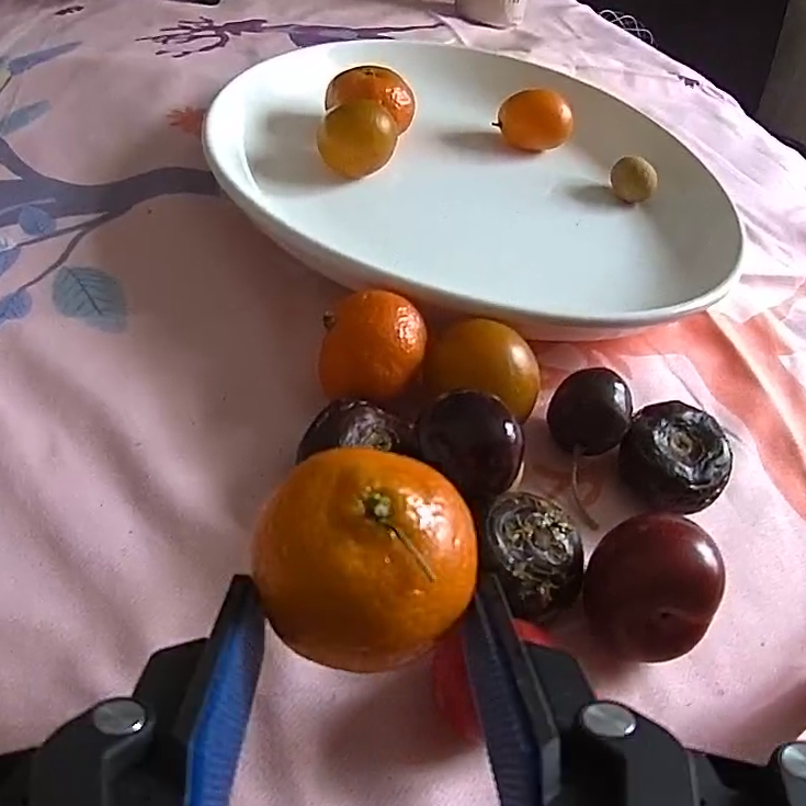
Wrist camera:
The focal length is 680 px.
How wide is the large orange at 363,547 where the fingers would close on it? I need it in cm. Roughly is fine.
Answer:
4 centimeters
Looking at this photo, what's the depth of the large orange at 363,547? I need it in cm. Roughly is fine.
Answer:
10 centimeters
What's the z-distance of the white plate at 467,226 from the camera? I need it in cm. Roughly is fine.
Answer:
28 centimeters
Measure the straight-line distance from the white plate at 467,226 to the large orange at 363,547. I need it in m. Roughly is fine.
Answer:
0.21 meters
